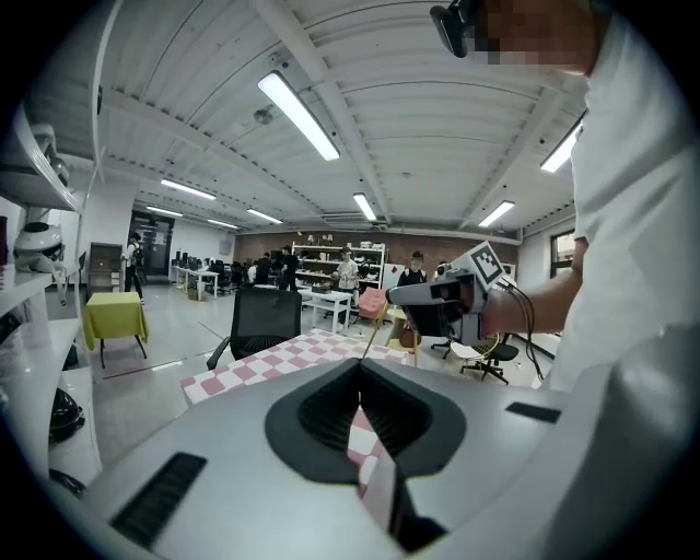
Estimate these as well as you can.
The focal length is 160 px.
[request] Judging by depth only, is the black chair seen at (257,318) nearer to the viewer than the spot at (386,140)?
[reply] Yes
[request] Check whether the distance from the camera to the spot at (385,185) exceeds 2.3 m.
[reply] Yes
[request] From this vantage point, how far off is the spot at (326,305)? Reply in plain English.
[reply] Roughly 2.77 m.
[request] Need to know the nearer one: the spot at (461,312) or the spot at (485,231). Reply in plain English.
[reply] The spot at (461,312) sits closer.
[request] Work out how far the spot at (247,200) is from the camera's viewpoint. Reply in plain English.
[reply] It's roughly 3.99 m from the lens.
[request] how far away is the spot at (326,305) from the black chair seen at (257,318)
Reply in plain English.
[reply] Just about 1.75 m.
[request] Depth of the spot at (446,368) from the viewer? Reply in plain English.
[reply] The spot at (446,368) sits about 2.04 m away.
[request] I'd like to know the distance between the spot at (247,200) and the spot at (385,185). Reply in plain English.
[reply] 3.79 m
